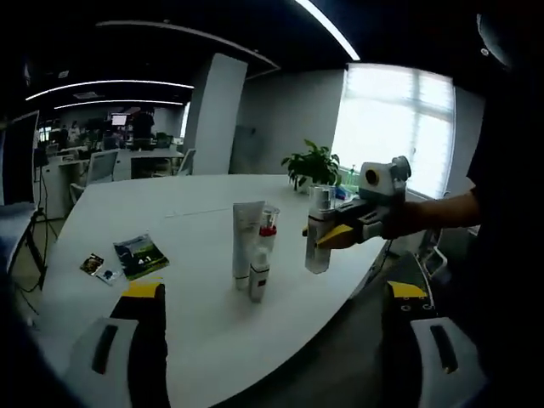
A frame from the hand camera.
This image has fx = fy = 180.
**Question:** Give me the difference in range between pixel <281, 170> and pixel <208, 314>, the first being farther.
(A) 609.8 cm
(B) 296.5 cm
**Answer:** (B) 296.5 cm

**Question:** Looking at this photo, is pixel <336, 205> farther from the camera than pixel <133, 238>?
(A) No
(B) Yes
**Answer:** (B) Yes

**Question:** How far does the camera sit from pixel <264, 336>?
(A) 9.8 cm
(B) 24.2 cm
(C) 15.4 cm
**Answer:** (B) 24.2 cm

**Question:** Camera distance of pixel <371, 81>?
(A) 55.0 cm
(B) 191.9 cm
(C) 83.4 cm
(D) 126.5 cm
**Answer:** (B) 191.9 cm

**Question:** Please give distance of pixel <371, 81> from pixel <208, 314>.
(A) 303.3 cm
(B) 158.8 cm
(C) 579.2 cm
**Answer:** (A) 303.3 cm

**Question:** Length of the straight line joining pixel <308, 78> and pixel <336, 205>?
(A) 190.0 cm
(B) 96.4 cm
(C) 135.3 cm
(D) 266.7 cm
**Answer:** (D) 266.7 cm

